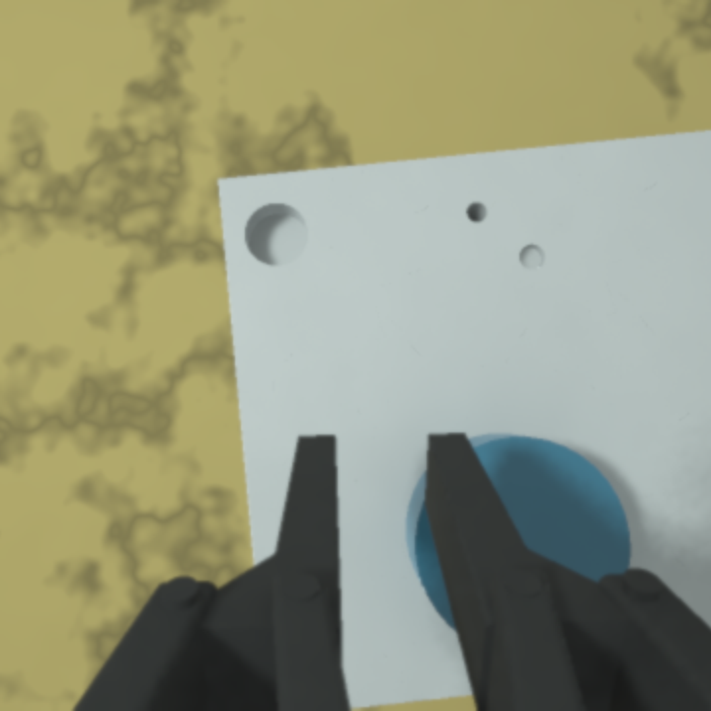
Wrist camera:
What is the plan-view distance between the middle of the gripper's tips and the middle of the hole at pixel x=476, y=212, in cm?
7.3 centimetres
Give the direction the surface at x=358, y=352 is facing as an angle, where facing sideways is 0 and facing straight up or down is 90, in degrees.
90°
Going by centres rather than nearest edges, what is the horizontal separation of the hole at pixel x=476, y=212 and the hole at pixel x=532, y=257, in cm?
2.0 centimetres
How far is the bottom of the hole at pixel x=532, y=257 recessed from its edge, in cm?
0.3 centimetres
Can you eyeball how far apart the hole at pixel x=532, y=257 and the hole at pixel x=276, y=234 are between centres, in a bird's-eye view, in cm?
7.1 centimetres
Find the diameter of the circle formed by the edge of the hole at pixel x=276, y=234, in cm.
1.8 centimetres
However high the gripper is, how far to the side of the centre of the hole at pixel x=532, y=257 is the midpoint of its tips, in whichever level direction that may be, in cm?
7.0 centimetres
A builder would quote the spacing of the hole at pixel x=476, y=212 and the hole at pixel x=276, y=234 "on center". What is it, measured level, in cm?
5.6 centimetres
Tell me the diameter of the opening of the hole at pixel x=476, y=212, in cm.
0.6 centimetres
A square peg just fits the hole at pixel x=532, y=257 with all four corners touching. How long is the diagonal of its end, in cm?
0.7 centimetres
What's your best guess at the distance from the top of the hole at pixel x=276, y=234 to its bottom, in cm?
1.0 centimetres
